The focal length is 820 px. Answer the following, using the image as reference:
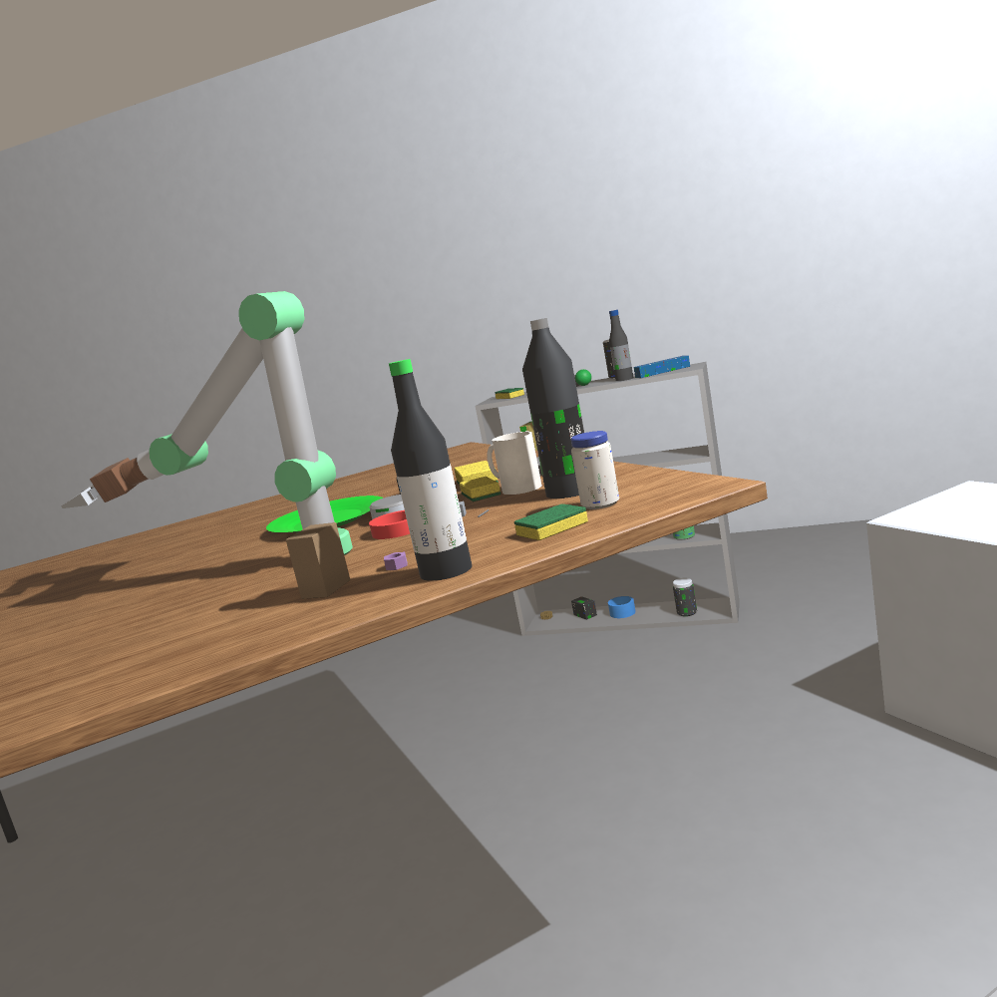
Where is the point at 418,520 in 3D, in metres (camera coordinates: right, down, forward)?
(-0.109, 0.031, 1.113)

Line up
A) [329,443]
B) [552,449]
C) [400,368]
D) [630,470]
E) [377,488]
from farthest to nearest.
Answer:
[329,443] → [377,488] → [630,470] → [552,449] → [400,368]

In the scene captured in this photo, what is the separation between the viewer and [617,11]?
3.301 m

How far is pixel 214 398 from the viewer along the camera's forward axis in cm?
137.8

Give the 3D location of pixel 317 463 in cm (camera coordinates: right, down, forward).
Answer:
(-29.5, -5.8, 133.5)

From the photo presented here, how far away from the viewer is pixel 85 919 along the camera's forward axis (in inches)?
76.12

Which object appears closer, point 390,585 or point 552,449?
point 390,585

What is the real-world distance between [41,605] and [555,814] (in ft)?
4.018

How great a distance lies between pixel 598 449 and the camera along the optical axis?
1300mm

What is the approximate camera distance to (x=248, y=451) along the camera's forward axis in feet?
14.400

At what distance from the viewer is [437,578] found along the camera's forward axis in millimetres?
1129

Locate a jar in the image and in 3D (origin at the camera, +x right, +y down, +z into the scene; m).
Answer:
[594,470], at (0.154, -0.045, 1.307)

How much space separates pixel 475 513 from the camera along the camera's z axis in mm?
1461

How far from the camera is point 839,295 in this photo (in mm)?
3347

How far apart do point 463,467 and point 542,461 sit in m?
0.338

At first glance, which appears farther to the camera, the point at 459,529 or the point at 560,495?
the point at 560,495

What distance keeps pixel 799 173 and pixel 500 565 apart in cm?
281.5

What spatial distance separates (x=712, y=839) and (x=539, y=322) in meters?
1.174

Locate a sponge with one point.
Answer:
(480,489)
